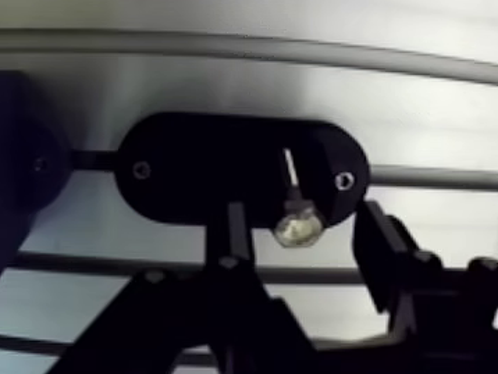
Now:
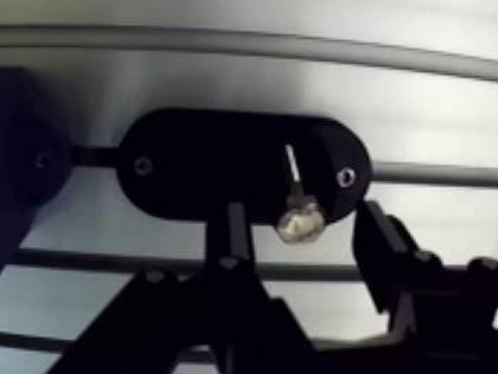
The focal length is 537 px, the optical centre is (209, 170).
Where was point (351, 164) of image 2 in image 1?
[349, 168]
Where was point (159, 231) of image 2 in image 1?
[158, 235]
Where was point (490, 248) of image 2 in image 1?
[489, 249]
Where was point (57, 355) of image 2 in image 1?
[55, 357]
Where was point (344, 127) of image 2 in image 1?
[341, 130]
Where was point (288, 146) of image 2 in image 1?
[286, 150]
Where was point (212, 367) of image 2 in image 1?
[212, 370]
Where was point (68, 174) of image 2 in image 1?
[67, 178]
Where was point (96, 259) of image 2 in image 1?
[95, 262]
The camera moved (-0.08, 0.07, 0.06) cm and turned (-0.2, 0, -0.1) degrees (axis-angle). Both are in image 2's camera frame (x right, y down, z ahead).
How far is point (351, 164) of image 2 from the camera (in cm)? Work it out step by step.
Match in image 1: (349, 168)
Lens distortion: small
Corrected for the turn = (349, 168) rotated by (0.2, 0, 0.1) degrees = (349, 166)
Disparity in x = 349 - 351 = -2 px, too small to triangulate
Depth by eye ≈ 21.2 cm
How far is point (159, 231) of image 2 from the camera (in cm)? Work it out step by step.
Match in image 1: (158, 235)
Lens distortion: small
Corrected for the turn = (158, 235) rotated by (0.2, 0, 0.1) degrees = (158, 233)
Disparity in y = 233 - 231 = 2 px, too small to triangulate
Depth by eye ≈ 23.2 cm
